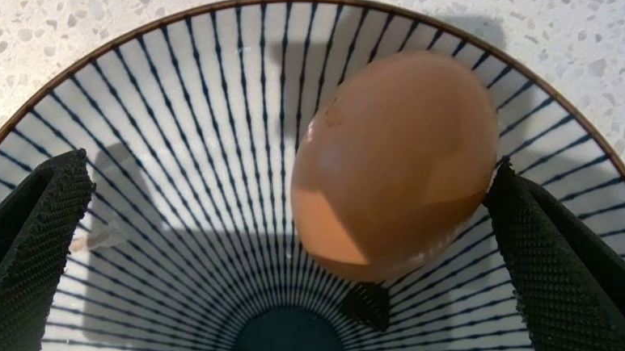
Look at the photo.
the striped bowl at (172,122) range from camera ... 13.3 centimeters
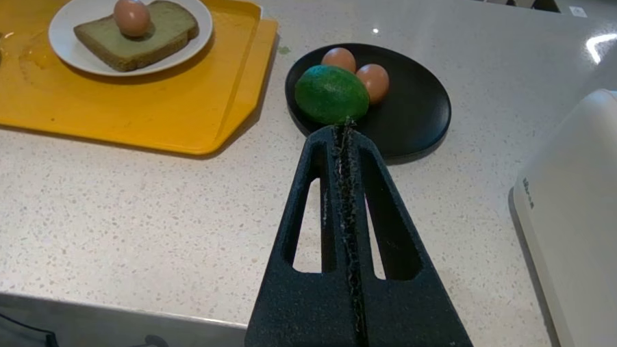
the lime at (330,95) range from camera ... 46.4 centimeters
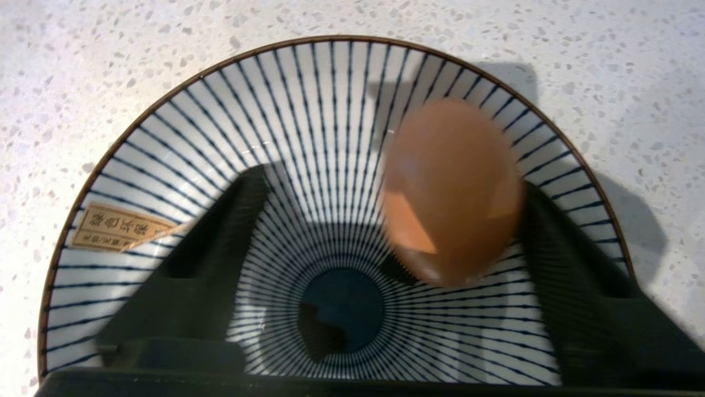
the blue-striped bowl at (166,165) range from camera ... 11.5 centimeters
